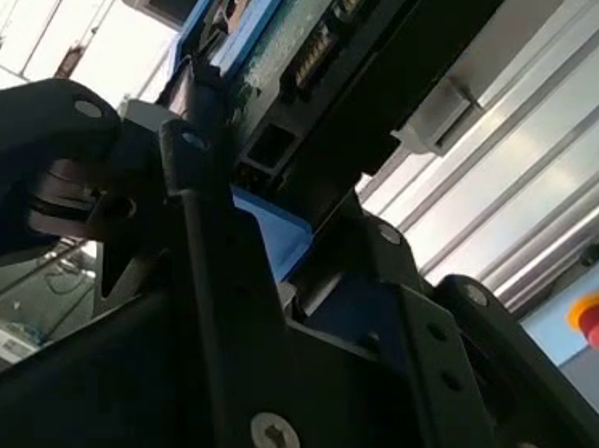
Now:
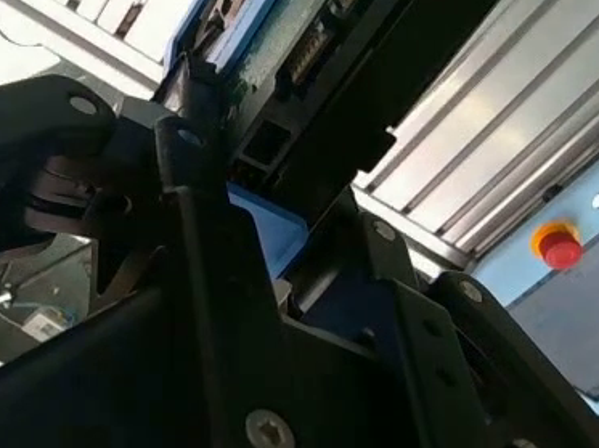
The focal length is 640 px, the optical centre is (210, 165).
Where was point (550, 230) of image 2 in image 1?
[592, 302]
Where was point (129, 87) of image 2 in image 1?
hidden
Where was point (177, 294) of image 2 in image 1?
on the gripper
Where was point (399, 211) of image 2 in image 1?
hidden
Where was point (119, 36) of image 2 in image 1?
hidden
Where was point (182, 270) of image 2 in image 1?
on the gripper
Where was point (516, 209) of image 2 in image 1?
[547, 270]
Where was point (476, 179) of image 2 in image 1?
[501, 239]
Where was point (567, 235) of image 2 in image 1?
out of view
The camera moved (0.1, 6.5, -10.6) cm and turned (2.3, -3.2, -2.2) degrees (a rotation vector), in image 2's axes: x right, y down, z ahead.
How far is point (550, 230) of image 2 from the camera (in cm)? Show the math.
Match in image 1: (592, 302)
Lens distortion: small
Corrected for the turn = (592, 302) rotated by (-2.3, 3.2, 2.2) degrees = (640, 351)
Parallax in y = 351 - 230 = 121 px
Pixels from centre = 351 - 165 = 186 px
Depth = (focal length × move down - pixels from centre × move ahead) / parallax = (640 × 6.5 - 186 × (-10.6)) / 121 = (4160 - (-1971.6)) / 121 = 6131.6 / 121 = 50.7 cm
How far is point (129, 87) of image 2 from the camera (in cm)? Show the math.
Match in image 1: hidden, so can't triangulate
Depth by eye ≈ 49.6 cm
